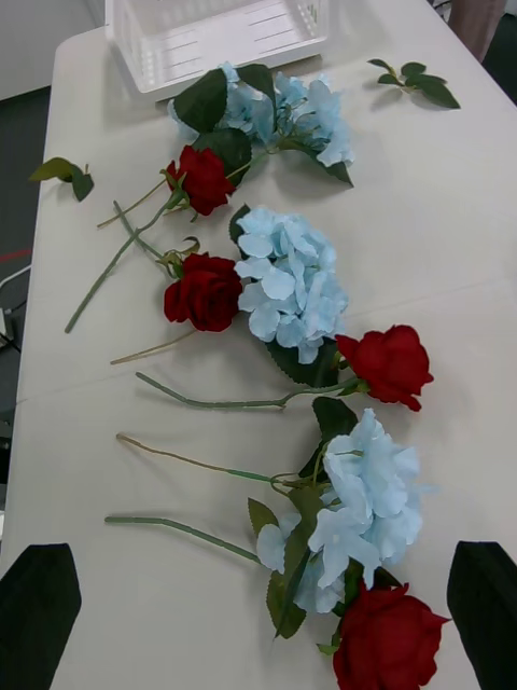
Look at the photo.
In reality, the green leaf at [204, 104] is 78 mm wide.
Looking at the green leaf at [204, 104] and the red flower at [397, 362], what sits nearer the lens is the red flower.
